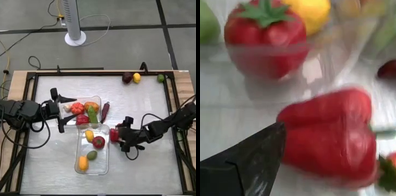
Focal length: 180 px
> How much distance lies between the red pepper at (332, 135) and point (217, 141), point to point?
The red pepper at (332, 135) and point (217, 141) sit about 113 millimetres from each other.
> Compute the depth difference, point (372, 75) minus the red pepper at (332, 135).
Taking the red pepper at (332, 135) as the reference, point (372, 75) is farther away by 102 millimetres.
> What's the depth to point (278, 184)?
Point (278, 184) has a depth from the camera of 153 millimetres.
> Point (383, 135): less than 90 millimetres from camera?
No.
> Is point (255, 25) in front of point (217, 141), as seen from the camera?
Yes.
